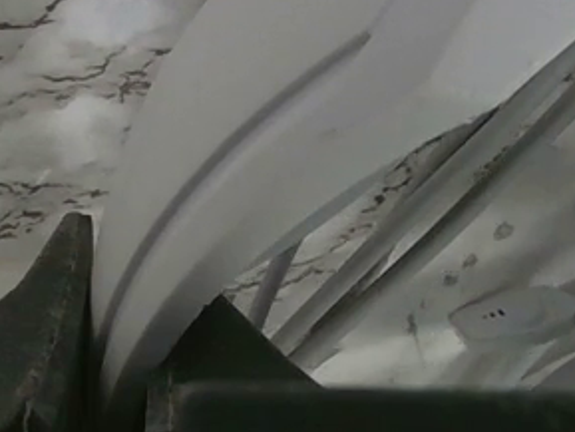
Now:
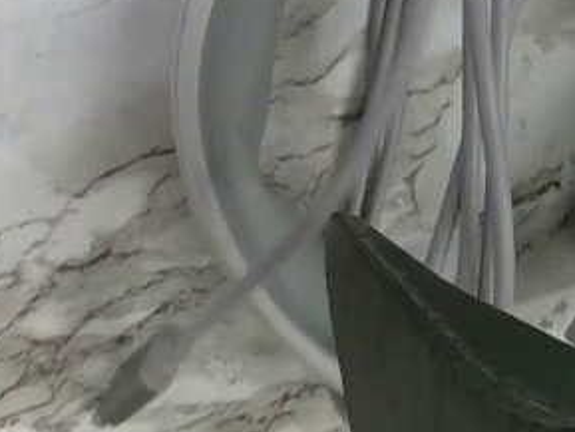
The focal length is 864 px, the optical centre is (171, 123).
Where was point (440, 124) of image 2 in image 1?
hidden
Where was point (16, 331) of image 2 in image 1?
out of view
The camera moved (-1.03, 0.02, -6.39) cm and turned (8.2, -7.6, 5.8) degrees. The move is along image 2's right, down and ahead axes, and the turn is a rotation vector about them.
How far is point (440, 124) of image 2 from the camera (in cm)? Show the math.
Same point in image 1: hidden, so can't triangulate
Depth by eye ~ 25.5 cm
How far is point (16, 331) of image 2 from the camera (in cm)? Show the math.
Same point in image 1: out of view, so can't triangulate
Depth by eye ~ 24.4 cm
